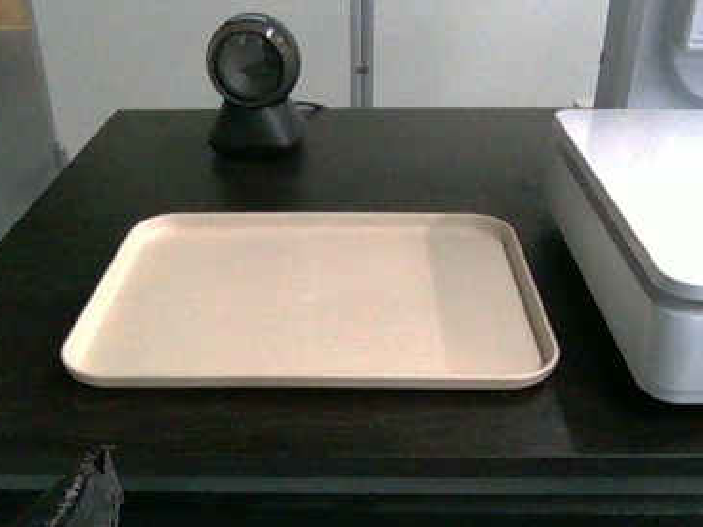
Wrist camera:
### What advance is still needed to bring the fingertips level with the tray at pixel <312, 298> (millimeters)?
Around 382 mm forward.

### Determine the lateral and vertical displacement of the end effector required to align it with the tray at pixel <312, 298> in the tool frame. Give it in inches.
Shift 1.5 in to the left and 8.1 in down.

